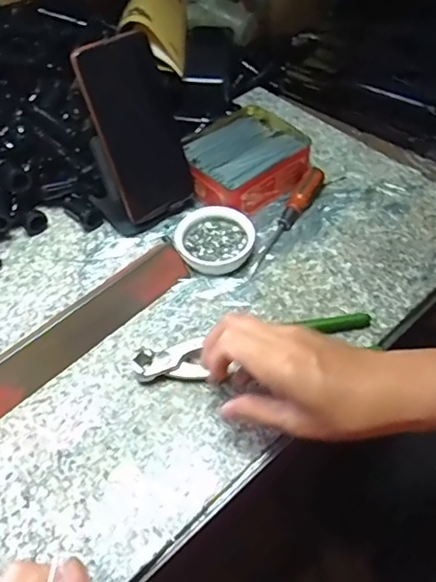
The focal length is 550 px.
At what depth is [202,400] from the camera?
1.458 feet

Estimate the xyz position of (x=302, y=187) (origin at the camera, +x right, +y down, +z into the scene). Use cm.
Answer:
(9.0, -10.9, 57.2)

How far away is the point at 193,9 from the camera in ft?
2.650

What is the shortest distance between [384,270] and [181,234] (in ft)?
0.649

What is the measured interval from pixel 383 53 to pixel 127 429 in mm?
599

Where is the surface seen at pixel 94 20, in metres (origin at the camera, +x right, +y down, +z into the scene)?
(-0.162, -0.356, 0.692)

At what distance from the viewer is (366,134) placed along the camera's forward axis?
0.698 m

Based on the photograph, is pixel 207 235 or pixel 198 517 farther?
pixel 207 235

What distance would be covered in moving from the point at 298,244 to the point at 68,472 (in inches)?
11.48

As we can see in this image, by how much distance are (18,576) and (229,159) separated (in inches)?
16.76

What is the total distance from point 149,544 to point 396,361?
0.204 metres

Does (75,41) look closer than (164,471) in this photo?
No

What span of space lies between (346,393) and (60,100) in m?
0.472

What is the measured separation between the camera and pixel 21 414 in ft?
1.446

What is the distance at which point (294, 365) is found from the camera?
1.160 ft

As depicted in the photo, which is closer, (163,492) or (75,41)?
(163,492)

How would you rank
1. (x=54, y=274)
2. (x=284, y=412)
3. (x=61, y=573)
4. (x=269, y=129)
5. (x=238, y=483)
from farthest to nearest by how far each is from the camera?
(x=269, y=129) → (x=54, y=274) → (x=238, y=483) → (x=284, y=412) → (x=61, y=573)

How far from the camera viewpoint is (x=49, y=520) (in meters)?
0.392

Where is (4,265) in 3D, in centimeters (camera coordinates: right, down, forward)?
(-20.9, -2.6, 53.8)

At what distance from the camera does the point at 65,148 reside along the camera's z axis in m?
0.595

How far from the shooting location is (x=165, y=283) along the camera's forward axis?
0.517m

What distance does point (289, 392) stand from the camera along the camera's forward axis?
356mm

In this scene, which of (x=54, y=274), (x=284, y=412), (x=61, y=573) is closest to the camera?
(x=61, y=573)
